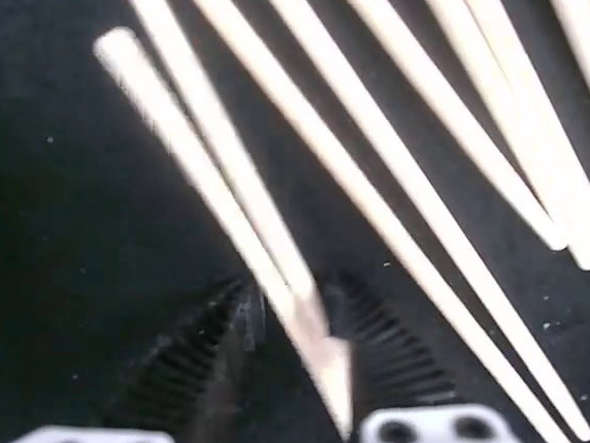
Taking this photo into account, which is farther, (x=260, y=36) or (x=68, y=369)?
(x=68, y=369)

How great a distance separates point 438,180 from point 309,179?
0.100ft

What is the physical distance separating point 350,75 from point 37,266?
85 millimetres

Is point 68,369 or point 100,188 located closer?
point 100,188

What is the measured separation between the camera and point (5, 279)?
4.43 inches

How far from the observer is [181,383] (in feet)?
0.297

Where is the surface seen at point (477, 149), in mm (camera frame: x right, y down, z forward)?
(41, -16, 107)

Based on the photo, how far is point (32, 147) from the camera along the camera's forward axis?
99 millimetres

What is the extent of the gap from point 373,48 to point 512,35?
28 mm

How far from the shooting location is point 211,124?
0.328ft

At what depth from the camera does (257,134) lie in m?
0.102

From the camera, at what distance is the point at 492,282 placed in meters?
0.122

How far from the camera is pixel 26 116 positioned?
0.316ft

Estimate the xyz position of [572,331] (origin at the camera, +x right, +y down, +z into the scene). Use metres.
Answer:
(0.078, 0.031, 0.133)

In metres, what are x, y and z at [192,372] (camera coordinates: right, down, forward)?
(-0.020, 0.030, 0.093)

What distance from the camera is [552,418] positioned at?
148 millimetres

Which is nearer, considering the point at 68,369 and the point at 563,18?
the point at 563,18

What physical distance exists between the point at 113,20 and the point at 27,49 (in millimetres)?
18

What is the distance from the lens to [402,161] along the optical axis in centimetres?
10.6

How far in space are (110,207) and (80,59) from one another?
3.2 cm
